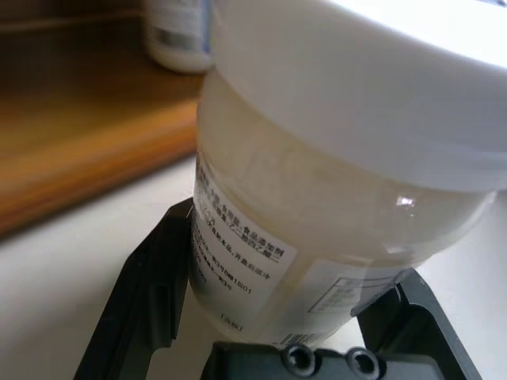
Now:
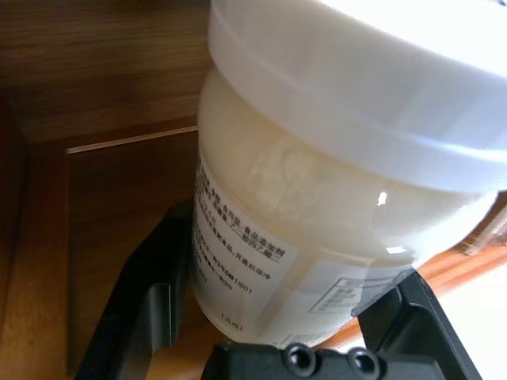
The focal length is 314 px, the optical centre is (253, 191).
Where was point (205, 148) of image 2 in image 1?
on the gripper
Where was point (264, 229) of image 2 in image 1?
moved
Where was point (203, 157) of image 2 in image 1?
on the gripper
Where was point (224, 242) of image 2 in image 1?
on the gripper
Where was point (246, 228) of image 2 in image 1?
moved
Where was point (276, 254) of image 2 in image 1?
moved
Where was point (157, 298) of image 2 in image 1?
on the gripper
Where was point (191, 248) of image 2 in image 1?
on the gripper
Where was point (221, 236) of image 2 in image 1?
on the gripper
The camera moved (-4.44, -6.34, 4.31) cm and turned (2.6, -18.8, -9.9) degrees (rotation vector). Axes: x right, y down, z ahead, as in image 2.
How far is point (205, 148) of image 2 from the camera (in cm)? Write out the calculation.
Match in image 1: it moves with the camera, so can't triangulate
Estimated depth: about 6.0 cm
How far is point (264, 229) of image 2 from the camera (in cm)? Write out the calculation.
Match in image 1: it moved, so can't triangulate
Estimated depth: about 5.6 cm
